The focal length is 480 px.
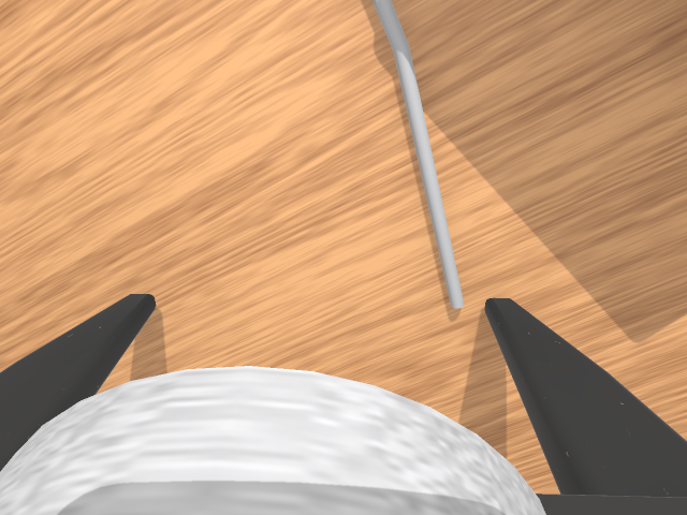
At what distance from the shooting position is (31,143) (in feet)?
0.356

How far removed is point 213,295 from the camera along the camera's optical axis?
4.84 inches

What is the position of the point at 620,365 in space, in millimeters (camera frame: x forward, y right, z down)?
(126, 73, 29)

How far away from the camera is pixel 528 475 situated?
14.4cm

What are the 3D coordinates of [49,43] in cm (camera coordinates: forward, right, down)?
(9.9, -6.1, -4.5)

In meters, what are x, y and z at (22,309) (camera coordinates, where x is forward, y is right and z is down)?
(0.128, -0.086, 0.014)

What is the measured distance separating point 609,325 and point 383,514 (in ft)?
0.359

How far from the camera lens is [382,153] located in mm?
106

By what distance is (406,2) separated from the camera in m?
0.093

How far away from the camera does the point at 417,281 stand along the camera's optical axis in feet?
0.389

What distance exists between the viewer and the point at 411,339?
12.6cm

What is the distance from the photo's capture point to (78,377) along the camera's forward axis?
3.51 inches

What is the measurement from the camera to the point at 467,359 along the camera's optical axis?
0.128 metres
